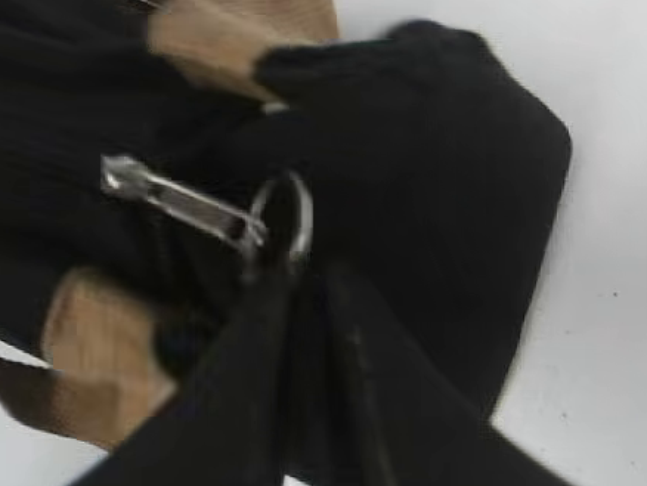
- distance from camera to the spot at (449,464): 7.1 cm.
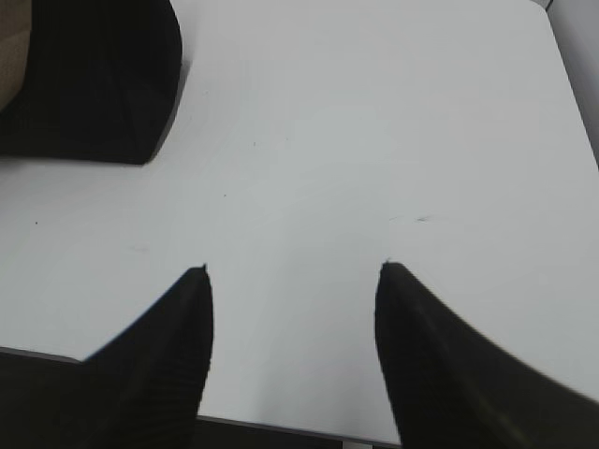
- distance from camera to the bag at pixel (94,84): 34.9 cm.
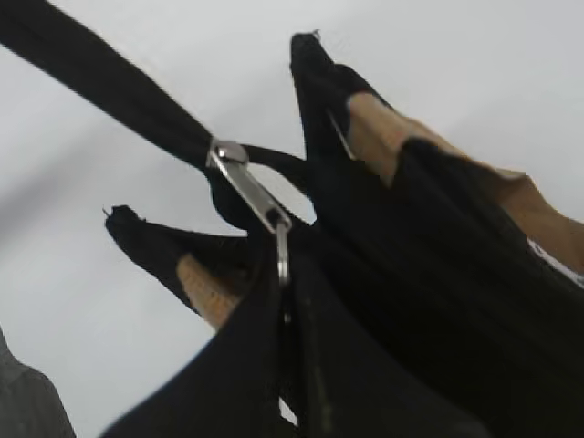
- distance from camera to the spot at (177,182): 37.8 cm.
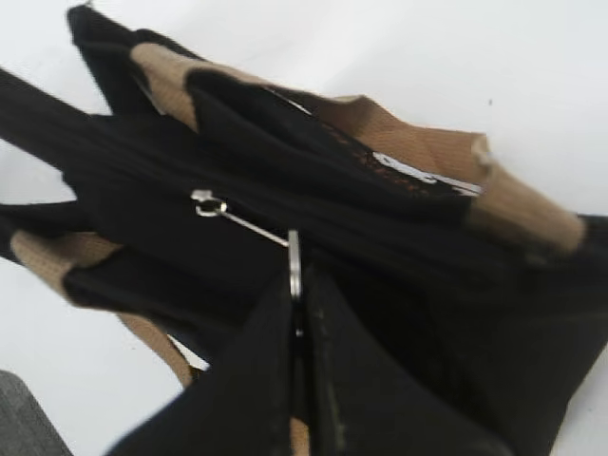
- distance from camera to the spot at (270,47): 36.8 cm.
